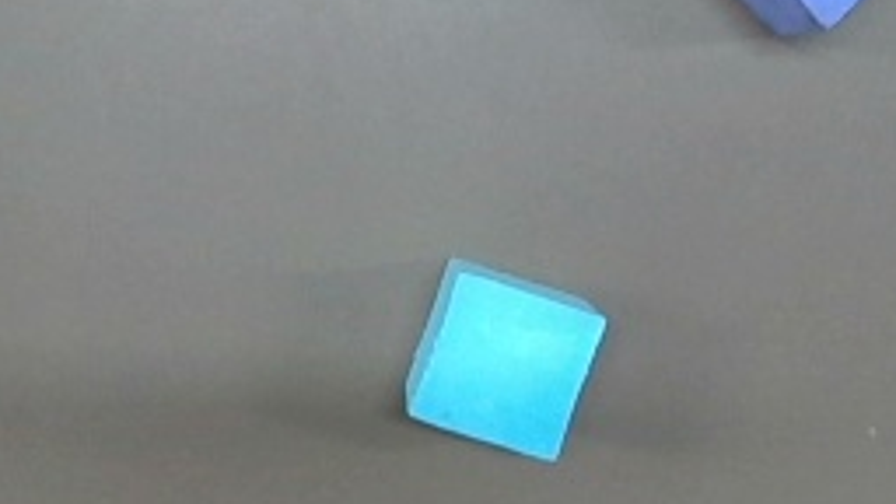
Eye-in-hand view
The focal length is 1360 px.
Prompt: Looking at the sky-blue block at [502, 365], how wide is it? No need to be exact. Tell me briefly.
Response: roughly 6 cm

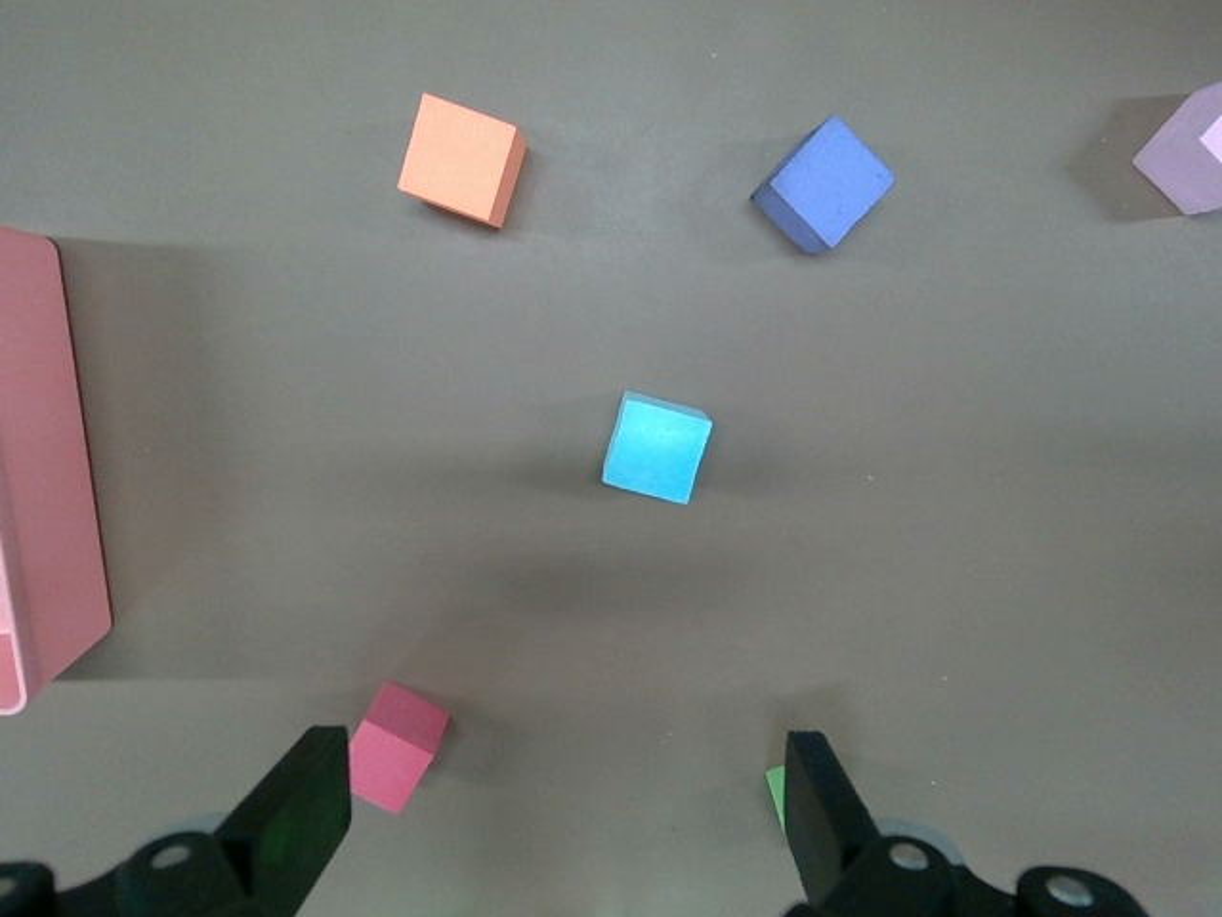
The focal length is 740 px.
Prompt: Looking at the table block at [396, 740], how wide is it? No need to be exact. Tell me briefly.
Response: roughly 6 cm

